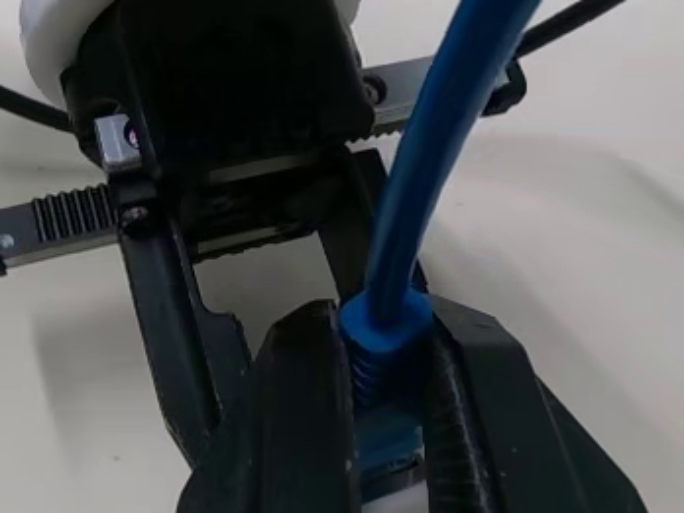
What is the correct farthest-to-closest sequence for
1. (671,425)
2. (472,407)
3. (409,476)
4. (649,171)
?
(649,171)
(671,425)
(409,476)
(472,407)

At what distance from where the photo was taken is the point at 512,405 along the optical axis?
72 millimetres

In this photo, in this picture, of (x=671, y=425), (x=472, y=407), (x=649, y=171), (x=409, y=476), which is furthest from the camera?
(x=649, y=171)

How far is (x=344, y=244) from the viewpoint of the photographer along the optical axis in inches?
5.69

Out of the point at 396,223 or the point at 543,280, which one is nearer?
the point at 396,223

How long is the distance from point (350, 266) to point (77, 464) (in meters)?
0.07

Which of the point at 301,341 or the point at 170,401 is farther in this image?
the point at 170,401

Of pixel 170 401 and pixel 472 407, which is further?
pixel 170 401

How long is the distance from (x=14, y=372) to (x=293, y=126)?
8.8 cm

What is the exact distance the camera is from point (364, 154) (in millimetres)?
139

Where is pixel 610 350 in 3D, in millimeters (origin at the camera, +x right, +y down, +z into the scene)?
(60, 21, 176)

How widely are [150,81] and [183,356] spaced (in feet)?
0.14

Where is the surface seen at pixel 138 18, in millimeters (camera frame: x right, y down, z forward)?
(-32, -37, 119)

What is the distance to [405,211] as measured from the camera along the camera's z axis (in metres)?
0.08

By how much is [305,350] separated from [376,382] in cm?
1.4

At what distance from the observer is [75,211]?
14.2cm

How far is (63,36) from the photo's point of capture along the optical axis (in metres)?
0.13

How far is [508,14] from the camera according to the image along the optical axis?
0.211 feet

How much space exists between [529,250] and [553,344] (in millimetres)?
30

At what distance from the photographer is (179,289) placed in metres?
0.13

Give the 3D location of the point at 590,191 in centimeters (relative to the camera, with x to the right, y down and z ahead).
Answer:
(6.7, -1.8, 21.4)

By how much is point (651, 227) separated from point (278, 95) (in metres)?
0.12

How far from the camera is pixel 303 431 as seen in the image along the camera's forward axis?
6.9cm
